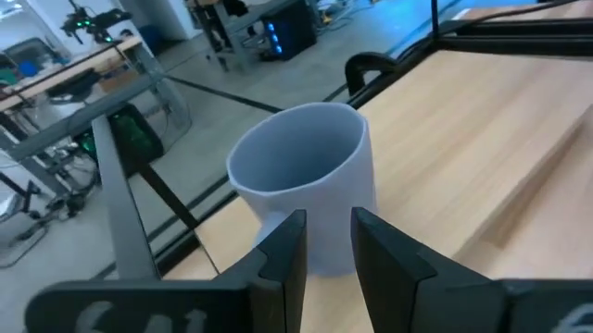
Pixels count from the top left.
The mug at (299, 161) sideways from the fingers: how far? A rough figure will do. Left: 1 cm
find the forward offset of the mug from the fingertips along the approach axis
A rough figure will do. Approx. 12 cm
